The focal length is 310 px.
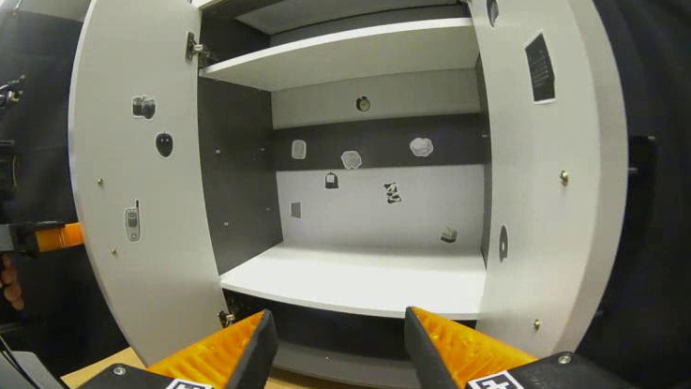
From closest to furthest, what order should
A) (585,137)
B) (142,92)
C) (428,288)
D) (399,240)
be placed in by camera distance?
(585,137), (142,92), (428,288), (399,240)

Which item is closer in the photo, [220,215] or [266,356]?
[266,356]

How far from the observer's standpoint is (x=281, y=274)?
23.90 inches

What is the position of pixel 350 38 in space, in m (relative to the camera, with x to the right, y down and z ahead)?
(0.009, -0.260, 0.390)

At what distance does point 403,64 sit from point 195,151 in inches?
17.93

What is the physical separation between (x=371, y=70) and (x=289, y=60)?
0.191 m

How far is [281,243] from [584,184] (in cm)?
77.5

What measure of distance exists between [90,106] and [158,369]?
42.5 centimetres

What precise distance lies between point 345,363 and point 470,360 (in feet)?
1.949

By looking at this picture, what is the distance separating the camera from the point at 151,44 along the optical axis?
14.75 inches

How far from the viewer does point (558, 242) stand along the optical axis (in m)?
0.129

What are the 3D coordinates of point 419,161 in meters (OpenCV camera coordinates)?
(0.171, -0.084, 0.671)

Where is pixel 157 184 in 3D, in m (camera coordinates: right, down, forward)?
(-0.320, -0.015, 0.439)

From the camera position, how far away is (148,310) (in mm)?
404

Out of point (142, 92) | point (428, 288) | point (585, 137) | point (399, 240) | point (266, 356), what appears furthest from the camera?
point (399, 240)

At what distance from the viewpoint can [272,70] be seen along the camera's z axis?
540 mm

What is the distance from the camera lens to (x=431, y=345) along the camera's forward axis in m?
0.109

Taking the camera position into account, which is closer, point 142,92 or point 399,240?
point 142,92

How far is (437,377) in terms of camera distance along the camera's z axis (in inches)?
3.50

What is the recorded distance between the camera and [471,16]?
31.4 centimetres

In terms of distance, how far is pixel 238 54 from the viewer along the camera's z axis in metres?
0.595

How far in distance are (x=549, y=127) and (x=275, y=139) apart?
27.83 inches

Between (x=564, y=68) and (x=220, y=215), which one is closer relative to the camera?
(x=564, y=68)
